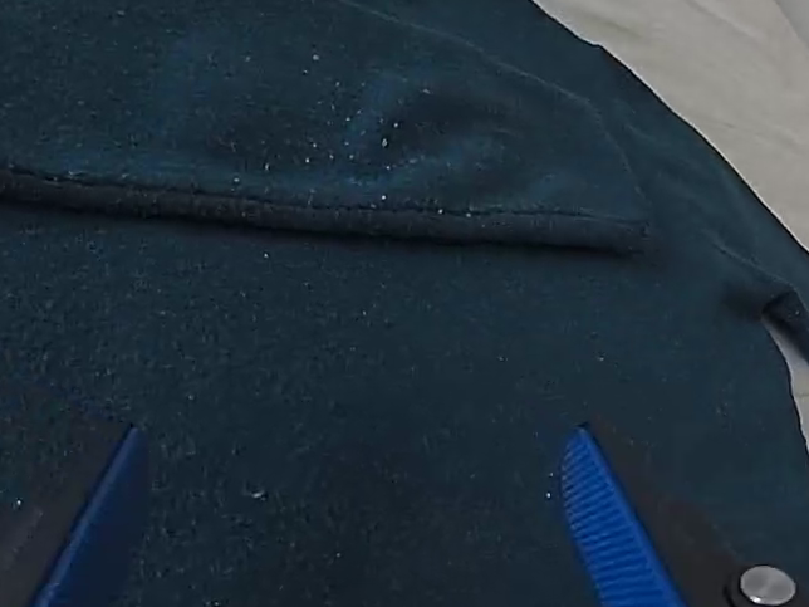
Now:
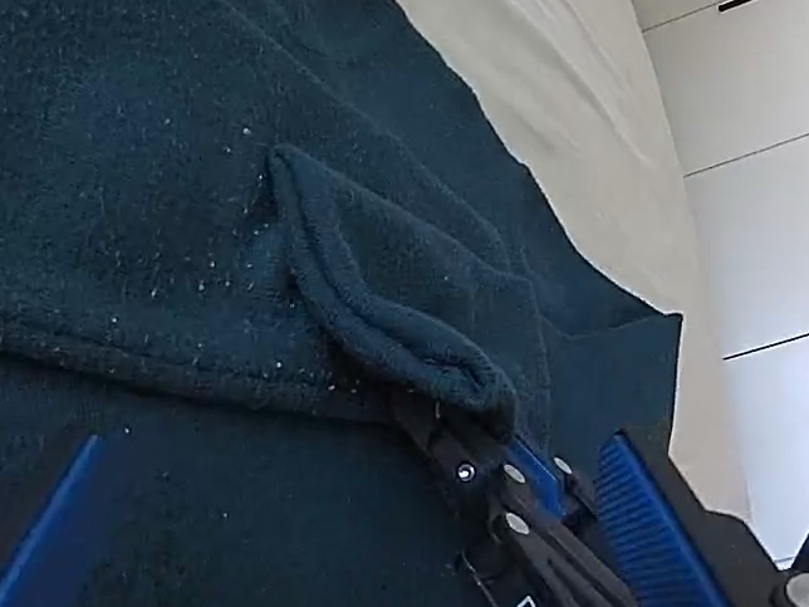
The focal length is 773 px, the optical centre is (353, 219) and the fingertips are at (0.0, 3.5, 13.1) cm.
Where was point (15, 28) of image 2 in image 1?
[118, 23]
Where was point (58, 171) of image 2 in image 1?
[175, 101]
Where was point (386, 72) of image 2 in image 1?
out of view
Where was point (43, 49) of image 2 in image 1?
[142, 31]
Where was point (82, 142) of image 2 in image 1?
[187, 82]
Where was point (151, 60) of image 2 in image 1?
[226, 24]
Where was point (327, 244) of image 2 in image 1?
[411, 122]
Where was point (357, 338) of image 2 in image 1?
[457, 178]
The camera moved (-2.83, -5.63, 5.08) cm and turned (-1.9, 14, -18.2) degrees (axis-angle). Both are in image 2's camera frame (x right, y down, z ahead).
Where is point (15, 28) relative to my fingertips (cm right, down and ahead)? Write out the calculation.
Match in image 1: (118, 23)
Lens distortion: large, but it has little effect on this depth
Corrected for the turn = (118, 23) rotated by (1.9, -14, 18.2) degrees = (-20, -129)
Parallax in y = -129 − 28 = -157 px
Pixels from centre = -129 − 219 = -348 px
Depth = (focal length × move down − pixels from centre × move ahead) / parallax = (773 × (-5.63) − (-348) × 5.08) / (-157) = (-4351.99 − (-1767.84)) / (-157) = -2584.15 / (-157) = 16.5 cm
Right of the camera ≈ -7.9 cm
Down from the camera ≈ -4.5 cm
From the fingertips = (right, down, depth) − fingertips = (-7.9, -4.5, 16.5) − (0.0, 3.5, 13.1) = (-7.9, -8.0, 3.4) cm
Would closing now pinch that exact spot? no
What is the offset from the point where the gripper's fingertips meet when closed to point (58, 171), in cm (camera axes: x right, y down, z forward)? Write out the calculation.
Match in image 1: (175, 101)
Lens distortion: small
Corrected for the turn = (175, 101) rotated by (1.9, -14, 18.2) degrees = (18, -22)
Parallax in y = -22 − 171 = -193 px
Pixels from centre = -22 − 219 = -241 px
Depth = (focal length × move down − pixels from centre × move ahead) / parallax = (773 × (-5.63) − (-241) × 5.08) / (-193) = (-4351.99 − (-1224.28)) / (-193) = -3127.71 / (-193) = 16.2 cm
Right of the camera ≈ -6.5 cm
Down from the camera ≈ -1.1 cm
From the fingertips = (right, down, depth) − fingertips = (-6.5, -1.1, 16.2) − (0.0, 3.5, 13.1) = (-6.5, -4.6, 3.1) cm
Would closing now pinch that exact spot? no
